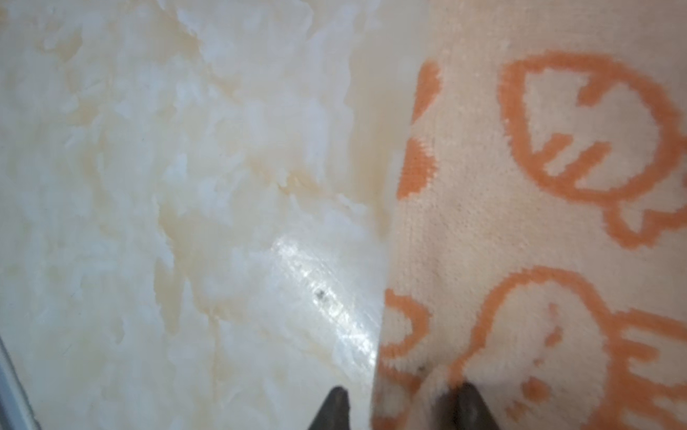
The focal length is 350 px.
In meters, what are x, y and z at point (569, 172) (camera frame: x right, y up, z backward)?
(0.061, 0.011, -0.087)

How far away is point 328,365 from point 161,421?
0.078 metres

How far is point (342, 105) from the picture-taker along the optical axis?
5.27 inches

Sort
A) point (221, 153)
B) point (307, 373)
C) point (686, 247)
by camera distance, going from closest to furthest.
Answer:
point (686, 247)
point (307, 373)
point (221, 153)

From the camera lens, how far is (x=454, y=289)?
0.098 metres

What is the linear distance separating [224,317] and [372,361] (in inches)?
2.48

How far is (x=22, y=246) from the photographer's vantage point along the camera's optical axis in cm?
20.3

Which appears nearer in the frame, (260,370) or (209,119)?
(260,370)

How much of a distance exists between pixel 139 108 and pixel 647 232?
20.2 centimetres

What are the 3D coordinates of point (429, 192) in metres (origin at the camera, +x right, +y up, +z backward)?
(0.026, 0.006, -0.104)

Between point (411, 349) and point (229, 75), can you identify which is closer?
point (411, 349)

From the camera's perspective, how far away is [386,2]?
0.424 ft

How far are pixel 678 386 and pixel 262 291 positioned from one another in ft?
0.425

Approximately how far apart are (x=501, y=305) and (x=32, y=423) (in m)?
0.217

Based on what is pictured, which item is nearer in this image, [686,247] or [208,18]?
[686,247]

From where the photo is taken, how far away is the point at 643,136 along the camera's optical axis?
8.0 centimetres

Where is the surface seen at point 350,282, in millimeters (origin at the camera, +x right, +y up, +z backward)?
(3, -22, -127)

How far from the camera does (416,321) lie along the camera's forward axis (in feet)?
0.333

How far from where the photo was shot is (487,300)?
93 millimetres

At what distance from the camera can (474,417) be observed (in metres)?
0.076

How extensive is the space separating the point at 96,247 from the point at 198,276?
60 millimetres

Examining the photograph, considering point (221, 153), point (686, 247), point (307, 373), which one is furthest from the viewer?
point (221, 153)

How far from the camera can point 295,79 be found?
14.4 cm
